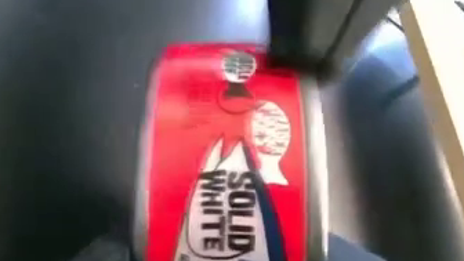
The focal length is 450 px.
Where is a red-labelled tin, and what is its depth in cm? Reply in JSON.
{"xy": [229, 229], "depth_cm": 7.6}
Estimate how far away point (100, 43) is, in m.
0.179
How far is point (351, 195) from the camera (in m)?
0.258
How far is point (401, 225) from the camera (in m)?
0.282
